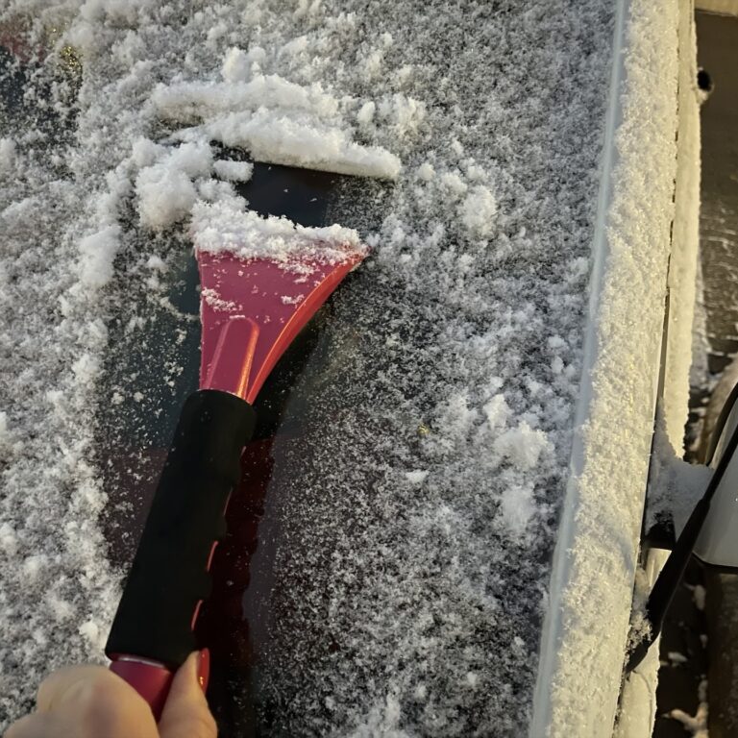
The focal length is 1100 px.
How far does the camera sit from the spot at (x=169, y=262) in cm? 58 cm
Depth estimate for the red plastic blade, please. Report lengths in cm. 55 cm
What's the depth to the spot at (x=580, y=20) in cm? 63 cm
